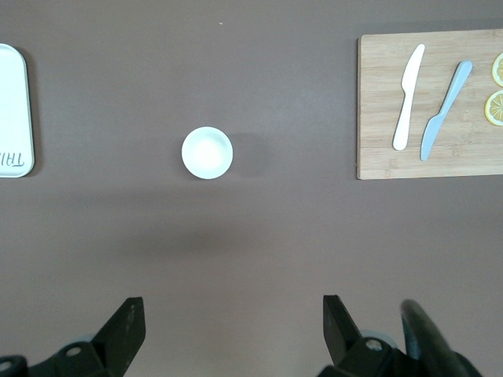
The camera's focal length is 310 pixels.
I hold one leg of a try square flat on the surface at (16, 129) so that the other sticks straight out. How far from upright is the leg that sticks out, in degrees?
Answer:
1°
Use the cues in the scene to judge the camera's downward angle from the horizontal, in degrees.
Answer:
82°
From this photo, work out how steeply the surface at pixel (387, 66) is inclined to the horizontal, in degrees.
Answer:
1°
